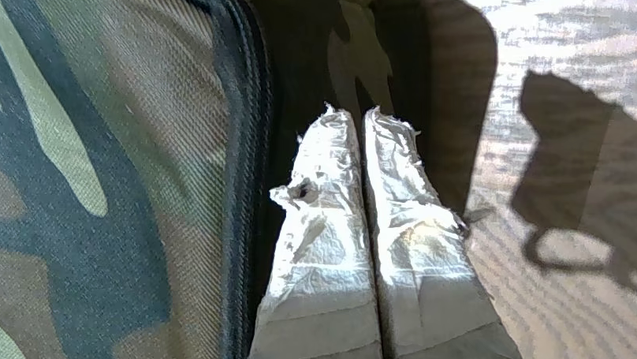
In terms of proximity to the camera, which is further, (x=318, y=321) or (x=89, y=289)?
(x=89, y=289)

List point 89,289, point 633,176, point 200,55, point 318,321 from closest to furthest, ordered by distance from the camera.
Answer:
1. point 318,321
2. point 200,55
3. point 89,289
4. point 633,176

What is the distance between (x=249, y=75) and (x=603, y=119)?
18.2 cm

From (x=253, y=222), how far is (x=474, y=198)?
0.17m

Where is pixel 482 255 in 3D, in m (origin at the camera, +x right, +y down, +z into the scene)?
(0.087, 0.040, 0.272)

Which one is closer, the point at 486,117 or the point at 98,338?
the point at 98,338

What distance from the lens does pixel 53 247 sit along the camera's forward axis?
0.558 feet

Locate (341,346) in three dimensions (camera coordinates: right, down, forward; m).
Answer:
(0.003, 0.024, 0.075)

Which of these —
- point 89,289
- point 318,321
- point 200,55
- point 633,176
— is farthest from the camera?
point 633,176

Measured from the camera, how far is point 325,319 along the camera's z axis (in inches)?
3.08

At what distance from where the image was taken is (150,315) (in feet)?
0.52

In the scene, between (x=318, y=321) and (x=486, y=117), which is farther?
(x=486, y=117)

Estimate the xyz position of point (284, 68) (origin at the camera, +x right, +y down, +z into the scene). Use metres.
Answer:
(-0.009, -0.029, 0.131)

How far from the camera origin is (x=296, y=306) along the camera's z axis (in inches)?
3.15

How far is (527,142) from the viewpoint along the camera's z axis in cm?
24.9

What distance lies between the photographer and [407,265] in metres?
0.09

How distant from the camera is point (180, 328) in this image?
0.16 m

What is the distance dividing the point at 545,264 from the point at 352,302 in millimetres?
209

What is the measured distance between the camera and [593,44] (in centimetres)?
22.4

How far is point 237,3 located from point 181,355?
0.11 m

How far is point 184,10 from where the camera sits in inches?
4.79

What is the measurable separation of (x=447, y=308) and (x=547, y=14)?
0.20 metres

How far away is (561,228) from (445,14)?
12.0 cm
